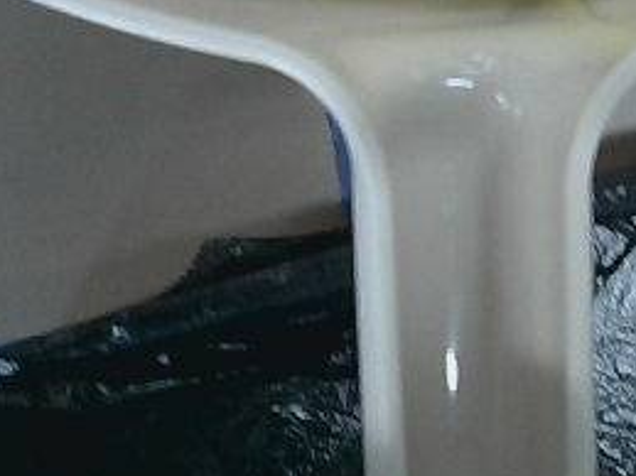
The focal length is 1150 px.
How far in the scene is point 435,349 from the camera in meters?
0.149

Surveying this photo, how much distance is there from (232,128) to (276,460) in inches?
4.67

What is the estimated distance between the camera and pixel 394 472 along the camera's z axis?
0.145m

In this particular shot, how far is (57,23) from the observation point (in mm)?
386

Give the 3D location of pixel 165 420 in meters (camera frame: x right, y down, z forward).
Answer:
(-0.042, 0.051, 0.324)

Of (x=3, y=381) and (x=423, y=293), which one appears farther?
(x=3, y=381)

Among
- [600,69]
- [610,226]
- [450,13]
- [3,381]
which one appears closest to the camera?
[600,69]

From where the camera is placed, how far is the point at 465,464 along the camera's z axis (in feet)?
0.486

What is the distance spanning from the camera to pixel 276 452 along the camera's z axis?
328 millimetres

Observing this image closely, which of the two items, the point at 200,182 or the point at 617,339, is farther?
the point at 200,182

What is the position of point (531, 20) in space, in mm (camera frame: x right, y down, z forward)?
(30, -31, 161)

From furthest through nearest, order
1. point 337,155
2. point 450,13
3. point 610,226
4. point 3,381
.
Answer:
point 337,155, point 610,226, point 3,381, point 450,13

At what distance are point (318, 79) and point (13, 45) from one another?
0.259 metres

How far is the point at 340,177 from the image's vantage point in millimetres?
385

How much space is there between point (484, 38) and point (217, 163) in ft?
0.794

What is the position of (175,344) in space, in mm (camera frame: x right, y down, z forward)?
(-39, 29, 318)

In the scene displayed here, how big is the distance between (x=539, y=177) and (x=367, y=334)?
0.030m

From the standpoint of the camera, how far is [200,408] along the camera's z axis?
0.325 meters

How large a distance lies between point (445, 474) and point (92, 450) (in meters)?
0.194

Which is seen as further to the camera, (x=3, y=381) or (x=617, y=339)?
(x=617, y=339)

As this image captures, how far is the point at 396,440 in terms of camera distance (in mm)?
146

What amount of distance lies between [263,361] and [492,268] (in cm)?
18.1

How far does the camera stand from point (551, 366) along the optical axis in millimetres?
145
